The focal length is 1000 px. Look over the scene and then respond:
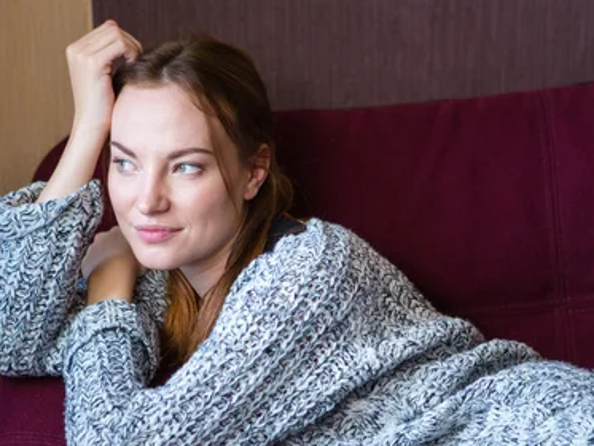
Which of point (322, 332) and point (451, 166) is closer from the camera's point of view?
point (322, 332)

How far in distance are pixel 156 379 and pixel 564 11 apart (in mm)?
1089

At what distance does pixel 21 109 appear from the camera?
1.83m

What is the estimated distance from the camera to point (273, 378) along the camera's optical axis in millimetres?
1212

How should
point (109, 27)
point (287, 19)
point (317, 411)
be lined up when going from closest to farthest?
point (317, 411)
point (109, 27)
point (287, 19)

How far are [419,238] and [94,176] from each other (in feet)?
1.74

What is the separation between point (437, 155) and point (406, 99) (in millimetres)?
327

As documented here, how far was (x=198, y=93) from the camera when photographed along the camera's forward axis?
133cm

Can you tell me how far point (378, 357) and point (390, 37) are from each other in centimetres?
80

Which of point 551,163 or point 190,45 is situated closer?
point 190,45

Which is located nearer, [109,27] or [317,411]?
[317,411]

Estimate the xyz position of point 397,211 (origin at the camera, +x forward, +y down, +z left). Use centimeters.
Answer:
(161, -2, -16)

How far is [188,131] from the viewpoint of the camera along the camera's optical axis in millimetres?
1310

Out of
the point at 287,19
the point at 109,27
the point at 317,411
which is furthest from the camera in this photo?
the point at 287,19

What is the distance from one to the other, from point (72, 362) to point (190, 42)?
47cm

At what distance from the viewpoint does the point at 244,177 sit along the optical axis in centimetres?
140

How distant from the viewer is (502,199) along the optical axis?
162 cm

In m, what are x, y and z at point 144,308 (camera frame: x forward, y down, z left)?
(1.43, 0.12, 0.22)

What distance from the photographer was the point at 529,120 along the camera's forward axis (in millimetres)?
1659

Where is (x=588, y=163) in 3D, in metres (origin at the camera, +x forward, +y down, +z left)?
(1.63, -0.10, -0.47)

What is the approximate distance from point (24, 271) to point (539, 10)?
111 cm

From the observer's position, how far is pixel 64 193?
4.64ft

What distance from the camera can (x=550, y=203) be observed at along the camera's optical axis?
163 cm
